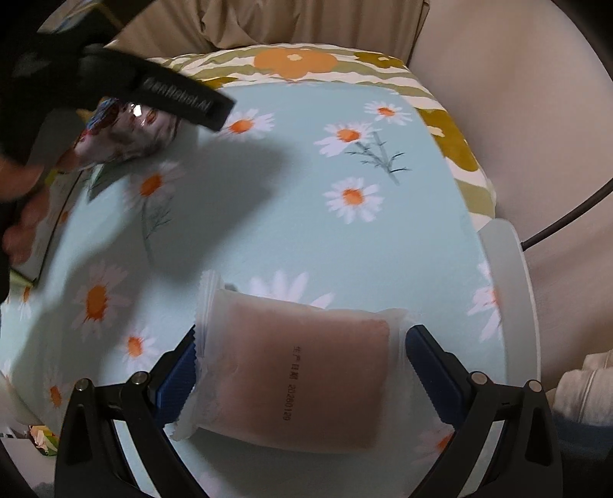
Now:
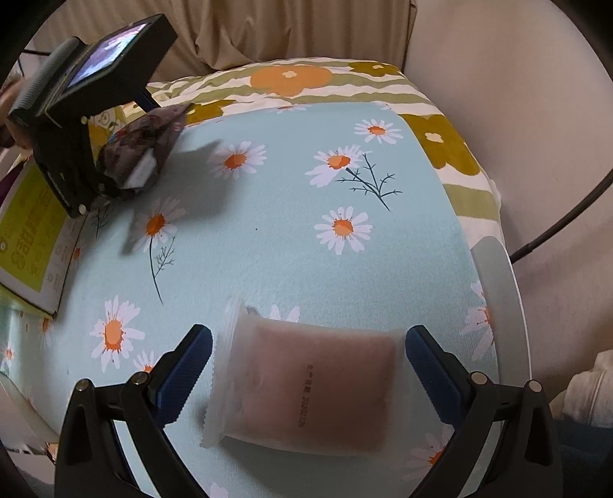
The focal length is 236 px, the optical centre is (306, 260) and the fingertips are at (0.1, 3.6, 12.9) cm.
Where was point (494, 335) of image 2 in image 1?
[501, 318]
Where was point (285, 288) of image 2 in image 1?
[293, 252]
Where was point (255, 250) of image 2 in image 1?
[261, 212]
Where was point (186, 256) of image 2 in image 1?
[184, 216]
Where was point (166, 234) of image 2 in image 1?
[162, 194]
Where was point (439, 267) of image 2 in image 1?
[447, 245]
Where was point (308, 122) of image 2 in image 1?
[318, 97]
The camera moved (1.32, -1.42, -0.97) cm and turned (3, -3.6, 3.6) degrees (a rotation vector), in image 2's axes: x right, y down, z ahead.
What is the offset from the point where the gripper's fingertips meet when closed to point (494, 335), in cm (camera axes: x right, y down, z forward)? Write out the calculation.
Same point in image 1: (501, 318)
Lens distortion: too large to triangulate
Depth by eye ≈ 11.0 cm
Right of the camera ≈ 12.2 cm
Down from the camera ≈ 4.9 cm
Offset = (right, down, depth) − fingertips = (12.2, 4.9, 11.0) − (0.1, 3.6, 12.9) = (12.1, 1.3, -1.9) cm
Is that point where the fingertips would close? no
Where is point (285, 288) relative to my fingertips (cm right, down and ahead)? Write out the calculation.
Same point in image 1: (293, 252)
Lens distortion: small
Without the rotation = (293, 252) rotated by (-3, 3.6, -3.6) degrees = (308, 265)
Parallax in x = 308 − 285 = 23 px
Pixels from centre = 308 − 306 = 2 px
Depth = (focal length × move right − pixels from centre × move ahead) ÷ parallax = (236 × 1.32 − 2 × (-0.97)) ÷ 23 = (311.52 − (-1.94)) ÷ 23 = 313.46 ÷ 23 = 13.6 cm
Right of the camera = (x − centre x) × depth ÷ focal length = (285 − 306) × 13.6 ÷ 236 = -1.2 cm
Down from the camera = (y − centre y) × depth ÷ focal length = (288 − 260) × 13.6 ÷ 236 = 1.6 cm
Offset = (right, down, depth) − fingertips = (-1.2, 1.6, 13.6) − (0.1, 3.6, 12.9) = (-1.3, -2.0, 0.7) cm
Is that point where the fingertips would close? maybe
